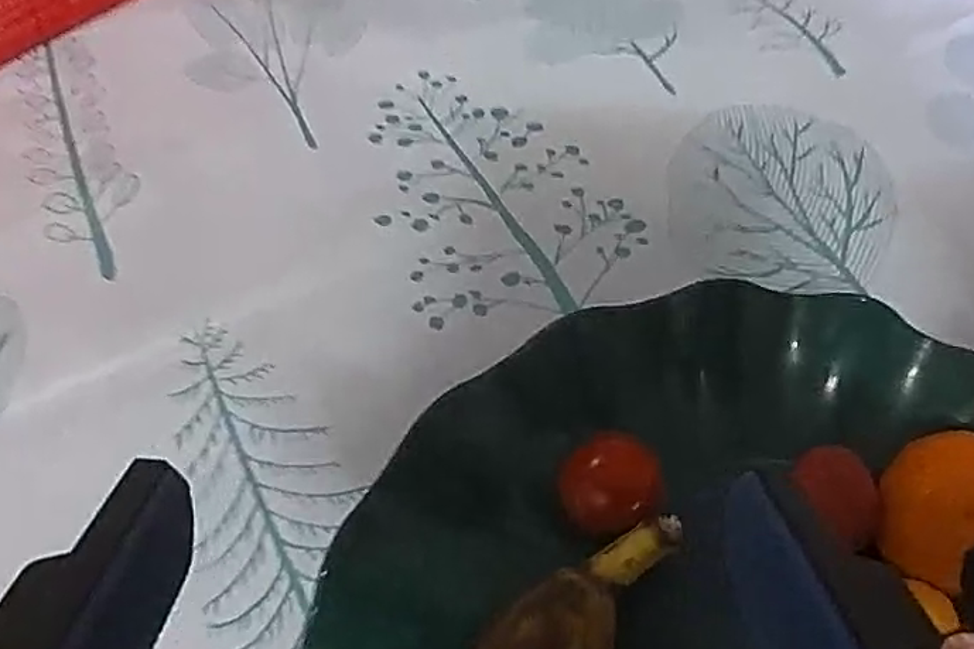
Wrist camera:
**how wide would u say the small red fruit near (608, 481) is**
~0.028m

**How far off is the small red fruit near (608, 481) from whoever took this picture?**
~0.221m

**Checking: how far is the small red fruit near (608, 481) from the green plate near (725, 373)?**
~0.054m

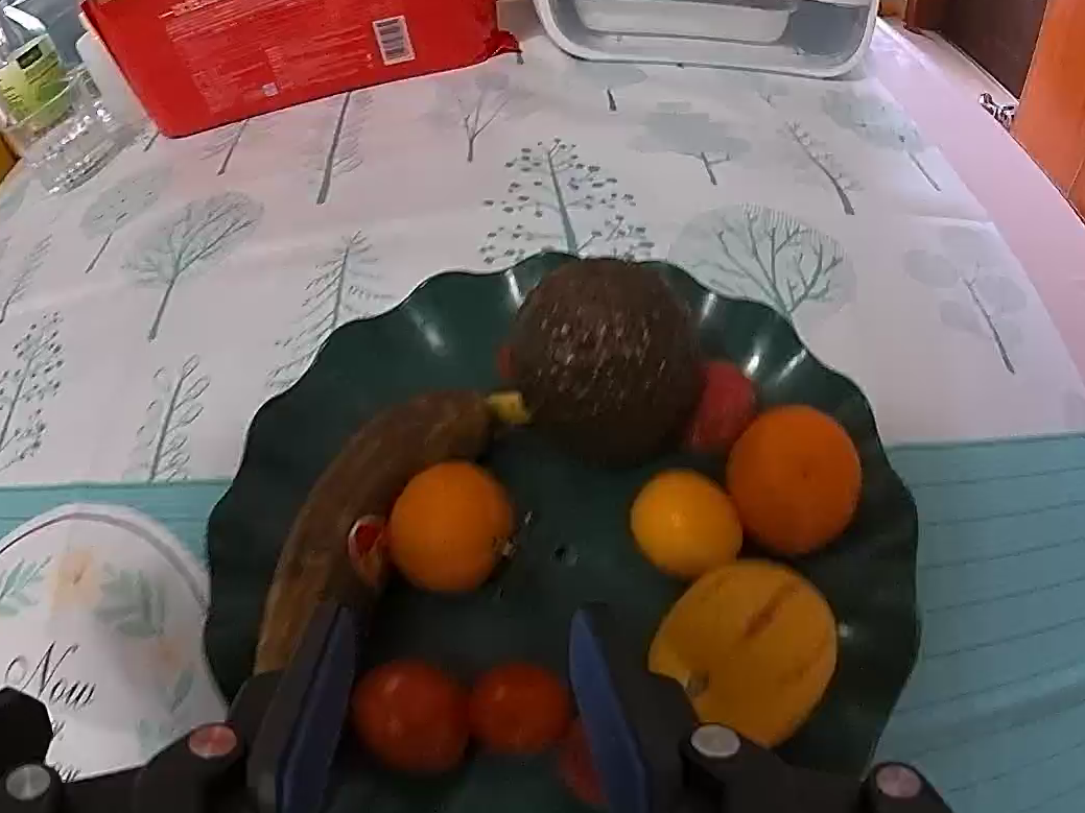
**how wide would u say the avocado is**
~0.057m

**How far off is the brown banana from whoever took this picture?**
~0.216m

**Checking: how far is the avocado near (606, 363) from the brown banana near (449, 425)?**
~0.061m

